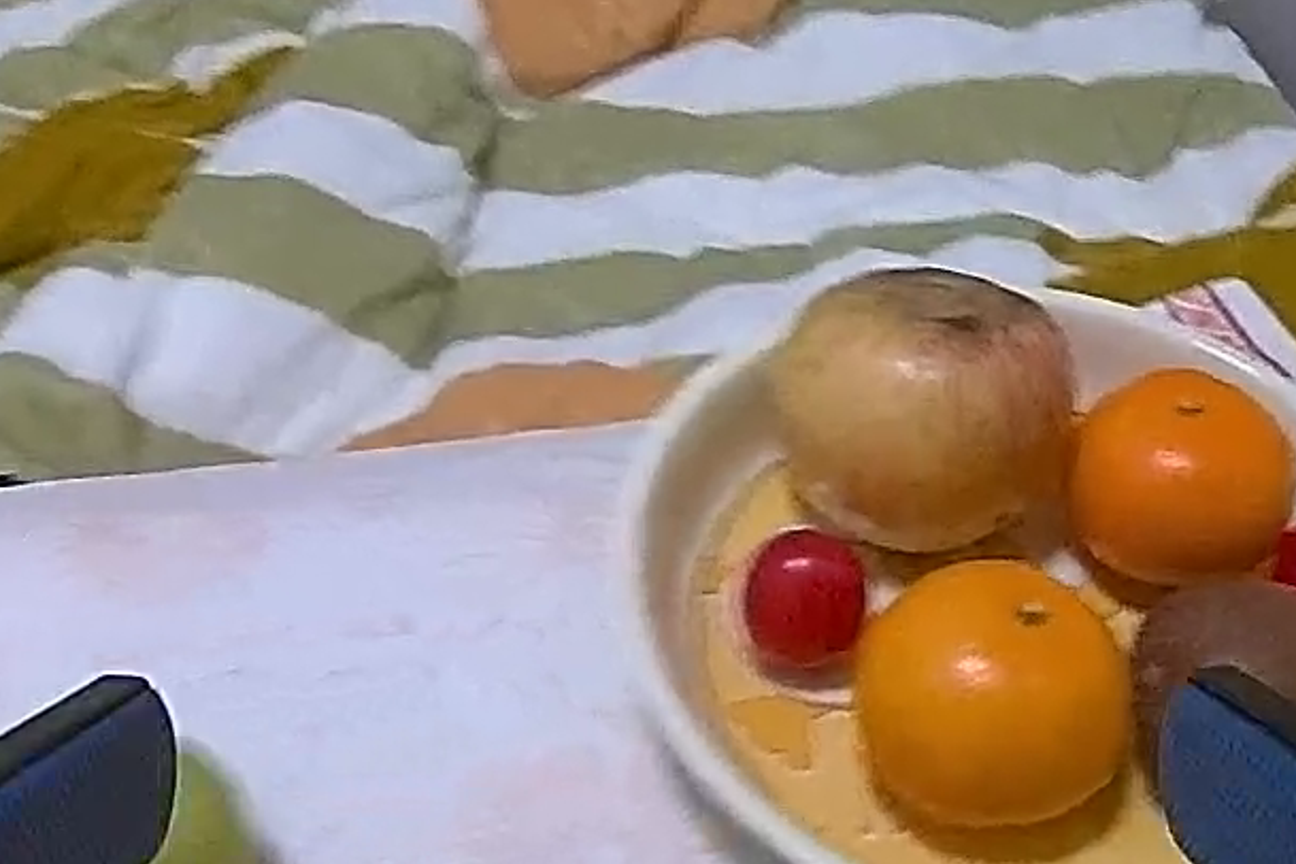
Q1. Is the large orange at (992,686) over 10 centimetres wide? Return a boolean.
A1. false

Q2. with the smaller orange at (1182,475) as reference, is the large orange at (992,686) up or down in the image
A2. down

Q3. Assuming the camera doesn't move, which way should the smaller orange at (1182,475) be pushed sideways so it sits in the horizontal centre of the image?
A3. left

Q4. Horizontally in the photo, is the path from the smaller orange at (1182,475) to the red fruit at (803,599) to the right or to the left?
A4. left

